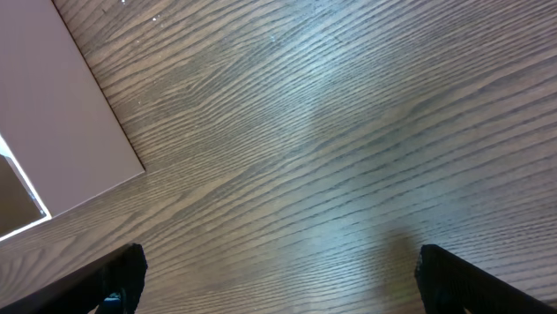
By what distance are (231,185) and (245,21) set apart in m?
0.147

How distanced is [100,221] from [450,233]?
37.2cm

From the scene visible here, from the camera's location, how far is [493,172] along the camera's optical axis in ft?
0.708

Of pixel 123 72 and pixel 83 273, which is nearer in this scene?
pixel 83 273

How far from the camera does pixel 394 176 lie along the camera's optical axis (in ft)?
0.774

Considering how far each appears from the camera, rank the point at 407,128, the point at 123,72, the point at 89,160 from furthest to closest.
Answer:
the point at 123,72 > the point at 89,160 > the point at 407,128

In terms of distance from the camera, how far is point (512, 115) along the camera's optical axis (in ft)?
0.663

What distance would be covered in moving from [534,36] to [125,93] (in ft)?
1.086

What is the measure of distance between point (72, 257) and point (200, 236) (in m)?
0.205

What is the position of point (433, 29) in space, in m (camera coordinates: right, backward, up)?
(0.109, -0.199, 0.089)

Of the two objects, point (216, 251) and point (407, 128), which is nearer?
point (407, 128)

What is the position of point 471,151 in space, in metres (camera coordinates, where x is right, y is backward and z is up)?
(0.146, -0.216, 0.004)

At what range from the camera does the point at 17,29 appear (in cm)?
22.6

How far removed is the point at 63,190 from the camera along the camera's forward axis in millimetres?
215

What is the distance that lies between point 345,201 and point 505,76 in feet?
0.486

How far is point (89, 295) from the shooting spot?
6.9 cm

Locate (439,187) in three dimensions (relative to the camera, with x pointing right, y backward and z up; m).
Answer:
(0.129, -0.229, -0.024)

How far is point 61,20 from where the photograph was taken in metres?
0.267

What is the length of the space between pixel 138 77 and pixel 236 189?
0.464 feet

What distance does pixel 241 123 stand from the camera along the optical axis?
0.256 metres

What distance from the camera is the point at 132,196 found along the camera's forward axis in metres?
0.315

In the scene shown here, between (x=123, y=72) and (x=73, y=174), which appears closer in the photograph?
(x=73, y=174)

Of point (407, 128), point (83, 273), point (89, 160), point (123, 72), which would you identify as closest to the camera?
point (83, 273)
